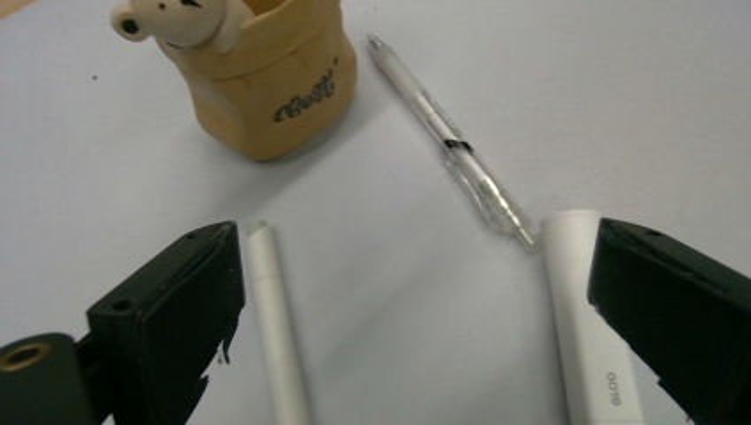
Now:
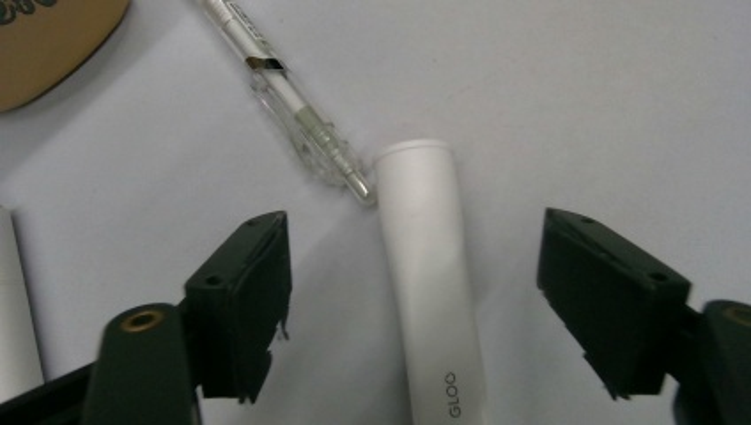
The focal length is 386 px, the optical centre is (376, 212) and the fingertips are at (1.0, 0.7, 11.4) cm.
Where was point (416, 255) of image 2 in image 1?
[580, 288]
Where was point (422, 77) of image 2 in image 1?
[566, 163]
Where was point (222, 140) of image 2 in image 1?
[419, 194]
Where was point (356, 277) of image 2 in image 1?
[521, 303]
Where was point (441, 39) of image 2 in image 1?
[580, 138]
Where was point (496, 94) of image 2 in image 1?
[623, 181]
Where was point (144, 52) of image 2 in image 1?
[361, 127]
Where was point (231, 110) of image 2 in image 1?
[425, 173]
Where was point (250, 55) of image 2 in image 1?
[447, 138]
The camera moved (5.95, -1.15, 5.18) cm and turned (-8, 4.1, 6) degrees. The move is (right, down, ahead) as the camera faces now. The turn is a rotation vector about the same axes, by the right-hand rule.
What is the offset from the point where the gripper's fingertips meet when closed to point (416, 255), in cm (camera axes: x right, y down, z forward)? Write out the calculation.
In image 1: (580, 288)
Lens distortion: small
With the camera's turn undone = (580, 288) rotated by (8, -4.1, -6) degrees = (547, 212)
Disparity in x = 547 - 416 = 131 px
Pixels from centre = 547 - 376 = 171 px
Depth = (focal length · move right - pixels from centre · move ahead) / disparity = (386 · 5.95 - 171 · 5.18) / 131 = (2296.7 - 885.78) / 131 = 1410.92 / 131 = 10.8 cm
Right of the camera = (x - centre x) · depth / focal length = (416 - 376) · 10.8 / 386 = 1.1 cm
Down from the camera = (y - centre y) · depth / focal length = (255 - 212) · 10.8 / 386 = 1.2 cm
From the fingertips = (right, down, depth) - fingertips = (1.1, 1.2, 10.8) - (1.0, 0.7, 11.4) = (0.1, 0.5, -0.6) cm
Is that point where the fingertips would close? yes
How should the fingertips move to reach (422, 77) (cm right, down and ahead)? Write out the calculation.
In image 1: (566, 163)
Lens distortion: small
With the camera's turn undone = (566, 163) rotated by (8, -4.1, -6) degrees = (529, 91)
Disparity in x = 529 - 422 = 107 px
Pixels from centre = 529 - 376 = 153 px
Depth = (focal length · move right - pixels from centre · move ahead) / disparity = (386 · 5.95 - 153 · 5.18) / 107 = (2296.7 - 792.54) / 107 = 1504.16 / 107 = 14.1 cm
Right of the camera = (x - centre x) · depth / focal length = (422 - 376) · 14.1 / 386 = 1.7 cm
Down from the camera = (y - centre y) · depth / focal length = (77 - 212) · 14.1 / 386 = -4.9 cm
From the fingertips = (right, down, depth) - fingertips = (1.7, -4.9, 14.1) - (1.0, 0.7, 11.4) = (0.7, -5.6, 2.7) cm
Is that point where the fingertips would close? no
